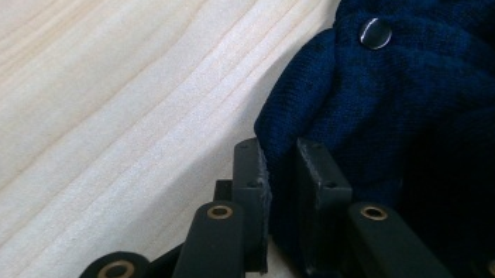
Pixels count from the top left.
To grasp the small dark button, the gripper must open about 11 millimetres.
